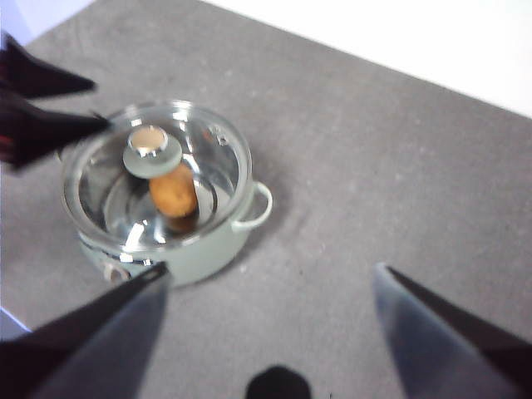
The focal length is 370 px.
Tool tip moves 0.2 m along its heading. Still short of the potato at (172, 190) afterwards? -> Yep.
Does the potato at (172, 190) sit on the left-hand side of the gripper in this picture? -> Yep.
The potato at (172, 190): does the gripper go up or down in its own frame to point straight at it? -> Down.
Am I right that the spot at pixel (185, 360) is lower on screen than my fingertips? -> Yep.
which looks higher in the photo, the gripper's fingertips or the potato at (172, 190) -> The potato at (172, 190).
